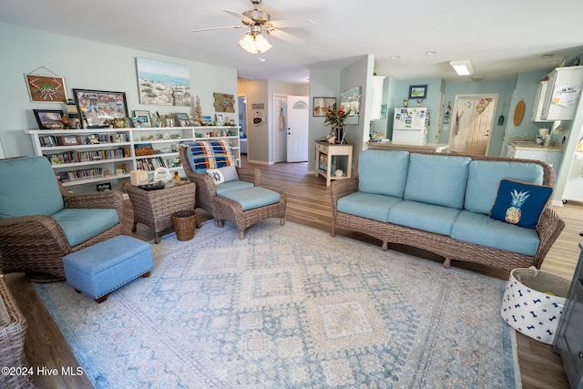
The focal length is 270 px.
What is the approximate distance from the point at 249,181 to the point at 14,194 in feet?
7.35

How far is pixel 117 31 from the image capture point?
359cm

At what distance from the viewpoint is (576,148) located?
13.6 feet

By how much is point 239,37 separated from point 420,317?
399cm

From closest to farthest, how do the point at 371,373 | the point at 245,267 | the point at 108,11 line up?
the point at 371,373, the point at 245,267, the point at 108,11

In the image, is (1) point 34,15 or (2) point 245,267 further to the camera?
(1) point 34,15

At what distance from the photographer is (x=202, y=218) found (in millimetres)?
3594

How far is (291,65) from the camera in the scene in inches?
223

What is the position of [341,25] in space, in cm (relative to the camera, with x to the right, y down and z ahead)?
(60, -203, 326)

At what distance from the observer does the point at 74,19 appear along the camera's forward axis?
318 centimetres

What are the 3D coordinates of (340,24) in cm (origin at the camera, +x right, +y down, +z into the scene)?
(58, -202, 319)

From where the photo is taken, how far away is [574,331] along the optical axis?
1347 millimetres

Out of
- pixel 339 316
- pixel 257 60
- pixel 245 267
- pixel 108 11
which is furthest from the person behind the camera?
pixel 257 60

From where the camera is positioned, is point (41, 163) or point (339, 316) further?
point (41, 163)

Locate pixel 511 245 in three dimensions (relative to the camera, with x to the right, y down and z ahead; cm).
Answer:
(168, 39, 206)

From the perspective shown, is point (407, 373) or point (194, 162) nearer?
point (407, 373)

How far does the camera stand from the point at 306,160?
896cm

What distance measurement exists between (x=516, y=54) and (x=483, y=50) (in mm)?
755

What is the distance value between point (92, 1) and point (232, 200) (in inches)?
93.7

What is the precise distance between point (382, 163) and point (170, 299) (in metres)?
2.43

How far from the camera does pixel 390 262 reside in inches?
97.6

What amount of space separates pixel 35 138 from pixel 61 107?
2.15ft

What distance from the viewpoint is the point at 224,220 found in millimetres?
3316
